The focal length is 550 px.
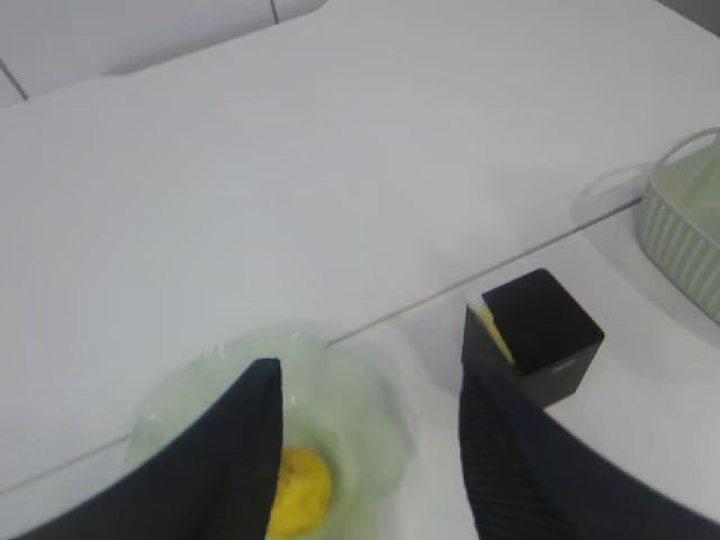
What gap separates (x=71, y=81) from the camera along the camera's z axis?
85.0 centimetres

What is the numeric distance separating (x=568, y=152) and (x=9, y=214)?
68.3 cm

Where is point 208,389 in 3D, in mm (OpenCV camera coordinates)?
(-131, 119, 479)

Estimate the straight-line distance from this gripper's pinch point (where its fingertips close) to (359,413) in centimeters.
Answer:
34.8

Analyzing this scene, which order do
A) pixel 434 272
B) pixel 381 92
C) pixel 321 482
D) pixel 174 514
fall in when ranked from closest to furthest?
pixel 174 514 → pixel 321 482 → pixel 434 272 → pixel 381 92

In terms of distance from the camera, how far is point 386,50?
82.0 cm

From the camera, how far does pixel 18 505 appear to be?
0.47 m

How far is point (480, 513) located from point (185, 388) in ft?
1.34

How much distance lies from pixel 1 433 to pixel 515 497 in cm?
57.0

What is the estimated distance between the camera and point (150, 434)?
1.474ft

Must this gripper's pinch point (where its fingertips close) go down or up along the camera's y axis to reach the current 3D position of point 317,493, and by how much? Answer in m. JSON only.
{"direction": "down", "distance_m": 0.144}

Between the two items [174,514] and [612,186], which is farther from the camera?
[612,186]

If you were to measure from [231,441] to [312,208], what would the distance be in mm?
566

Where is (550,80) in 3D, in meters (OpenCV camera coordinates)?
(0.252, -0.227, 0.740)

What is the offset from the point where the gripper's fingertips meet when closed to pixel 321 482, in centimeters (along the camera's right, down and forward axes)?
(-3.1, 13.9, 29.1)

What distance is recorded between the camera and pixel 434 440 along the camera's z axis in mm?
469

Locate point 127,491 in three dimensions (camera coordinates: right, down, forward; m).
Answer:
(-0.030, 0.031, 0.072)

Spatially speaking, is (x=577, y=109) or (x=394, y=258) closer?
(x=394, y=258)

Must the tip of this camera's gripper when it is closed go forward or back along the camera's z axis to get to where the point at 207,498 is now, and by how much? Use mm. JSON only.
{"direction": "back", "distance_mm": 51}

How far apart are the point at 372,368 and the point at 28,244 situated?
43.9 centimetres

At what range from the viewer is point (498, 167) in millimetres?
655

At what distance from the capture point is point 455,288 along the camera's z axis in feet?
1.83

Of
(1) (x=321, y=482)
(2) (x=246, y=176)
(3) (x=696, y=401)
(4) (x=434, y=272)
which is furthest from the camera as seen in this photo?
(2) (x=246, y=176)

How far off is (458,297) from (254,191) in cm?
28.1

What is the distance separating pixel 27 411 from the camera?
523 millimetres

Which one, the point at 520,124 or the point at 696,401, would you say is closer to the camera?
the point at 696,401

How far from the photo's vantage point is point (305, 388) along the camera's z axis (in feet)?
1.60
